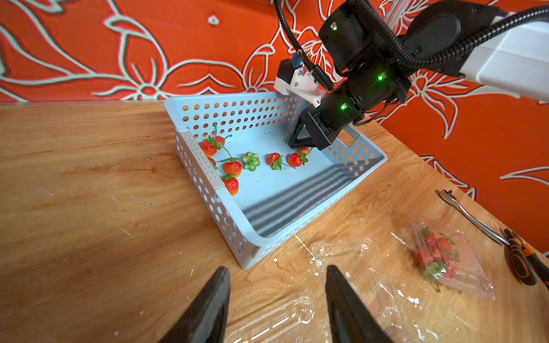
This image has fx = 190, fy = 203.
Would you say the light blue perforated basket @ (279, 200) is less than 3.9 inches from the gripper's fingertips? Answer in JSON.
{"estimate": false}
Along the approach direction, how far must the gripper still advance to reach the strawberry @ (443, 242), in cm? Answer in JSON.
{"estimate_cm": 15.4}
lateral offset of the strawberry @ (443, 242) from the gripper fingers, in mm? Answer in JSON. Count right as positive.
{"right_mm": 258}
